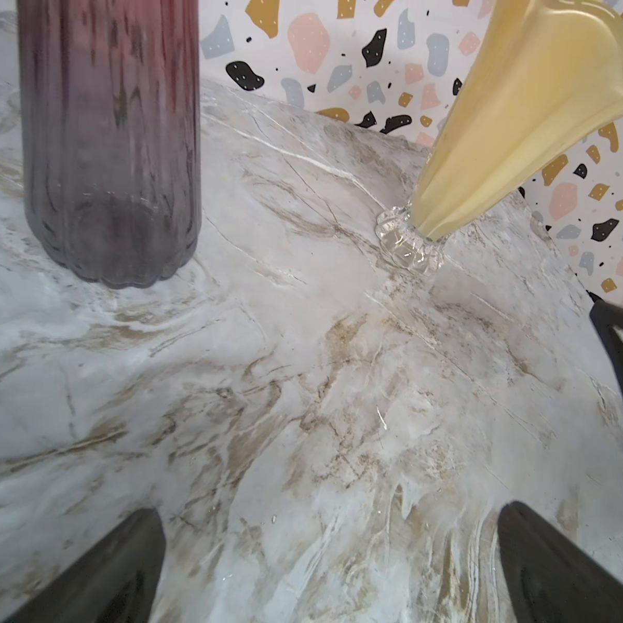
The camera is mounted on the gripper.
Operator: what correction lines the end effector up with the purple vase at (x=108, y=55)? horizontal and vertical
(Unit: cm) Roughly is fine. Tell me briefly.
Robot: Shift 9 cm to the left and 12 cm up.
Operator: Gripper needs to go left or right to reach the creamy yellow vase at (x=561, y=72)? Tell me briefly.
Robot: Easy: right.
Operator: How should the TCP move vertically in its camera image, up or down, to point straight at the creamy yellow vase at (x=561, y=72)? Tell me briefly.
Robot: Up in the wrist-cam view.
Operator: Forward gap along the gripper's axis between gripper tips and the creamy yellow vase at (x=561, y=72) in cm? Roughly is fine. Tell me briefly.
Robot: Looks like 22 cm.
